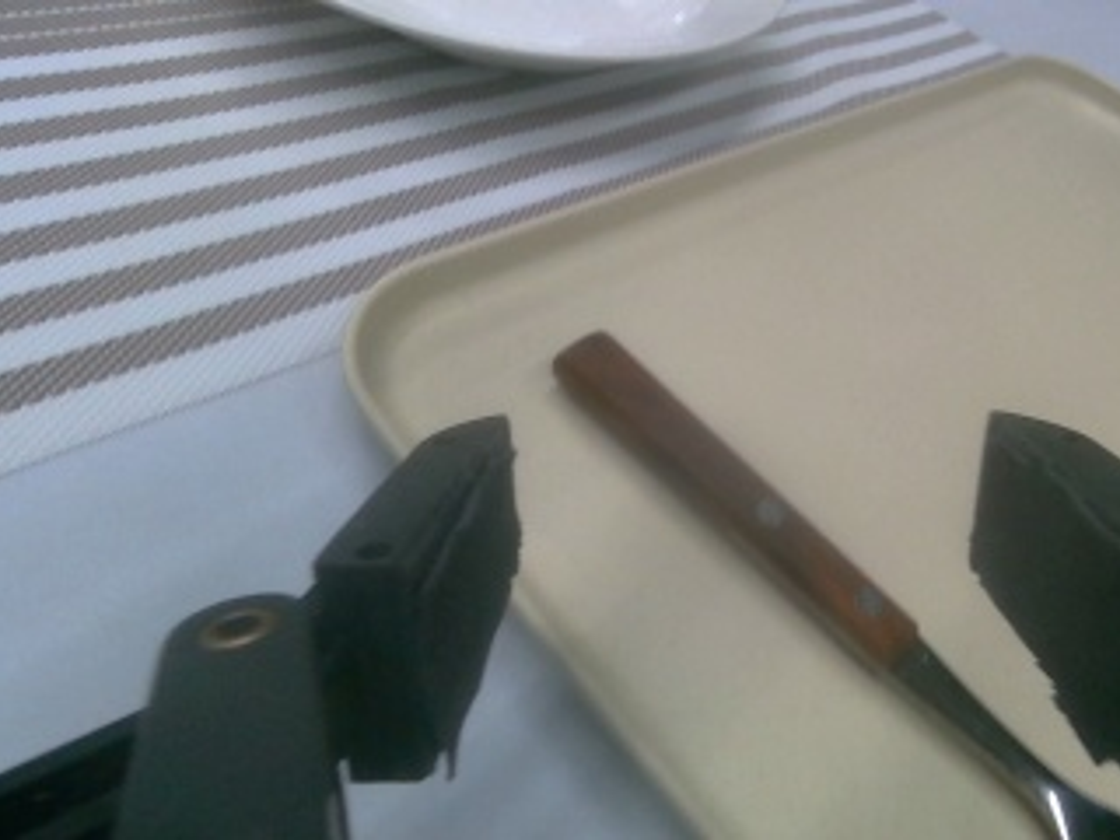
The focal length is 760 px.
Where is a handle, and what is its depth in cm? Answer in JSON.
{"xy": [617, 390], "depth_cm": 17.6}
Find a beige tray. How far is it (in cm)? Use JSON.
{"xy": [995, 246], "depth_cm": 26.5}
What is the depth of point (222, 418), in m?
0.16
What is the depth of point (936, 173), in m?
0.29
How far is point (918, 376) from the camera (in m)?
0.21
